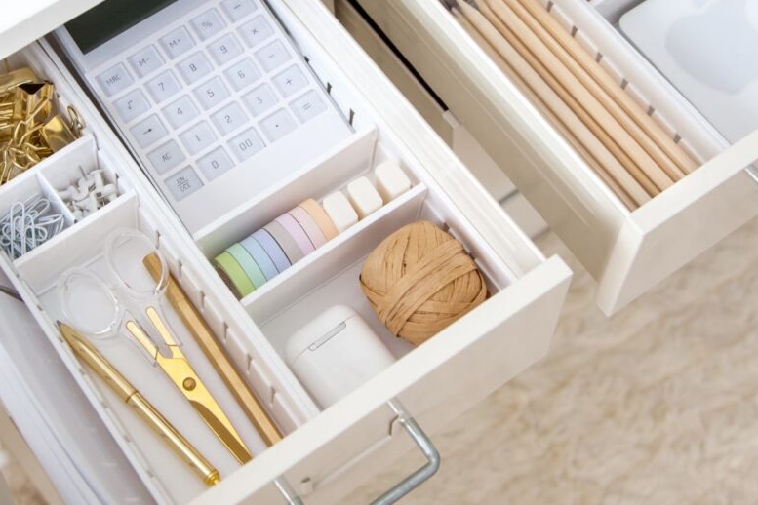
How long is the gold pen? 12.8 cm
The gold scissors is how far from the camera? 102.5 cm
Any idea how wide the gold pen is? 1.0 cm
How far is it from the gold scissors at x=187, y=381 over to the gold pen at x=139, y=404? 3.2 cm
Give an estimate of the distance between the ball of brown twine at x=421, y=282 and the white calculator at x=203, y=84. 18.8 cm
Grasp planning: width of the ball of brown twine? 6.9 cm
